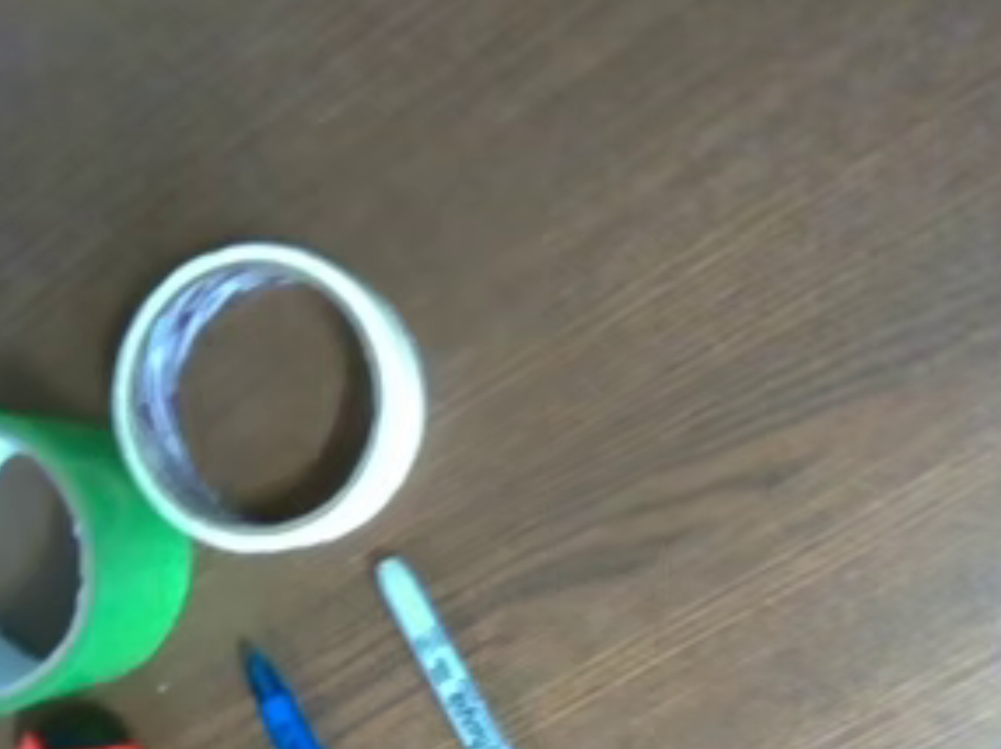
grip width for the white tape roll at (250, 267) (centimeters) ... 9.4
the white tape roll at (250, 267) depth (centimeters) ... 33.9
